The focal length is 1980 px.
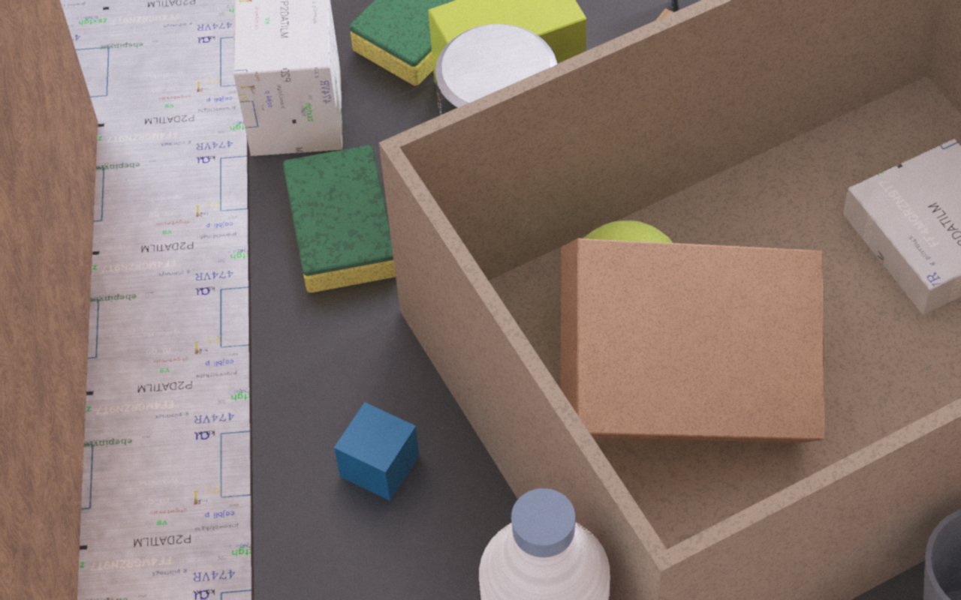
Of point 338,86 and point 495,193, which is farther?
point 338,86

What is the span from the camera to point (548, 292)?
4.058ft

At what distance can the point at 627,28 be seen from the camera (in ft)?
4.461

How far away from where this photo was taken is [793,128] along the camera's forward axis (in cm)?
128.8

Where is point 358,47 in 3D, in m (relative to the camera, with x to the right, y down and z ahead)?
(-0.083, -0.172, 1.348)

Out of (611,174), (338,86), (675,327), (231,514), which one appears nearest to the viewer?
(675,327)

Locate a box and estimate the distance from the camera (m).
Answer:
(915, 223), 1.221 m

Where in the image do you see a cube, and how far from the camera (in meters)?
(377, 451), 1.142 meters

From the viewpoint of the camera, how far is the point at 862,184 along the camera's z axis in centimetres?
123.9

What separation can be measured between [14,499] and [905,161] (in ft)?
2.642

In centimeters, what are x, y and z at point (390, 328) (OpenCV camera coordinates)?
(-5.6, 1.8, 123.0)

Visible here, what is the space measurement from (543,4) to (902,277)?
0.287 meters

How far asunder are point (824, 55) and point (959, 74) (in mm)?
105

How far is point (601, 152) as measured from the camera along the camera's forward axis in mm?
1198

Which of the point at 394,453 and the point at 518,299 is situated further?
the point at 518,299

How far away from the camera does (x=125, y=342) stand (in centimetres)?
204.1

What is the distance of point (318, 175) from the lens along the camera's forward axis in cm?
126.7

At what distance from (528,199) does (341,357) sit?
152 millimetres

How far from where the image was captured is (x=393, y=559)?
3.745 feet
